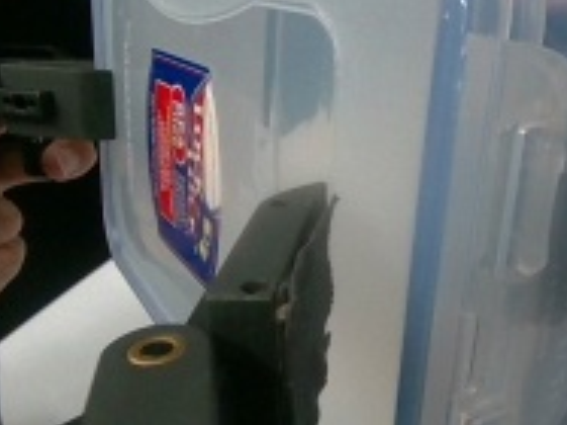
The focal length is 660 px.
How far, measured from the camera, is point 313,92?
11.2 cm

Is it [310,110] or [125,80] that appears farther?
[125,80]

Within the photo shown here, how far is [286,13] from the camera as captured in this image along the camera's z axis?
122 millimetres

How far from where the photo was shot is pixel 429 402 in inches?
3.31

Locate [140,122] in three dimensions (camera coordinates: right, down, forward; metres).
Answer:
(-0.047, -0.030, 0.233)

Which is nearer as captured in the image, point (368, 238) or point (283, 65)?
point (368, 238)

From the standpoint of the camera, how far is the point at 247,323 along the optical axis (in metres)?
0.07

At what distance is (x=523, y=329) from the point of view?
3.39 inches

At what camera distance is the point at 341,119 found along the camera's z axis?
10.0 cm

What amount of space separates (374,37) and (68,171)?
0.22 metres

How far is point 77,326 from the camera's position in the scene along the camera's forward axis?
545 millimetres

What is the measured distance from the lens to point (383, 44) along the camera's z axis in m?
0.09

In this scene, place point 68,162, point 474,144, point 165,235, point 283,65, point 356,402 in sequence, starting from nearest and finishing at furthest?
point 474,144
point 356,402
point 283,65
point 165,235
point 68,162

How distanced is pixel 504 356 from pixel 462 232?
0.02m

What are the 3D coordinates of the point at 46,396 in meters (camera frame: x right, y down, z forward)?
(-0.161, 0.128, 0.491)

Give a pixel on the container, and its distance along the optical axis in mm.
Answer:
(362, 74), 93 mm
